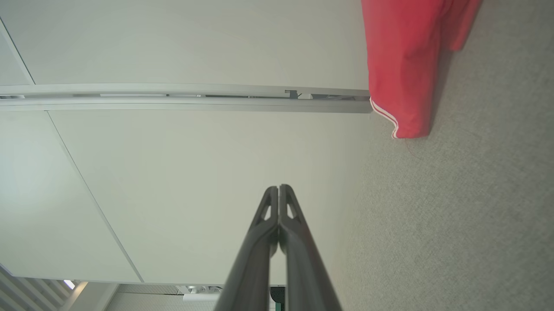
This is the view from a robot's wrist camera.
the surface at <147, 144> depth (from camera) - 0.70 m.
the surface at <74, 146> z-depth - 0.71 m.
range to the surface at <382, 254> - 0.28 m.
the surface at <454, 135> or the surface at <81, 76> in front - The surface at <454, 135>.
